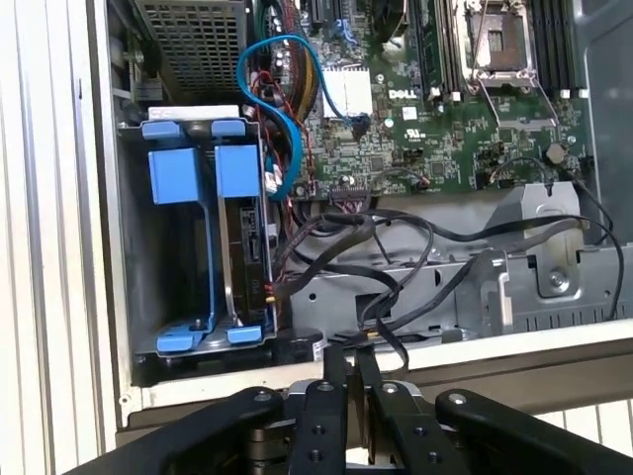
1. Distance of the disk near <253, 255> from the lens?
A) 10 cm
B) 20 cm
B) 20 cm
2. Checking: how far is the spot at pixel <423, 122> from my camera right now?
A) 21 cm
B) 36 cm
B) 36 cm
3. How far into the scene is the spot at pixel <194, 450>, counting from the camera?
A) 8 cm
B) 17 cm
A) 8 cm
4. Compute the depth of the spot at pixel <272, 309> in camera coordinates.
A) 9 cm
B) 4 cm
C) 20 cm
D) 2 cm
C) 20 cm
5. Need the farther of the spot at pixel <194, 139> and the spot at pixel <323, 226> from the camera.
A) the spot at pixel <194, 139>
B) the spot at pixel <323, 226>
B) the spot at pixel <323, 226>
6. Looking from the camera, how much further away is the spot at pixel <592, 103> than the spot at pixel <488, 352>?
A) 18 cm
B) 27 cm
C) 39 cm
A) 18 cm
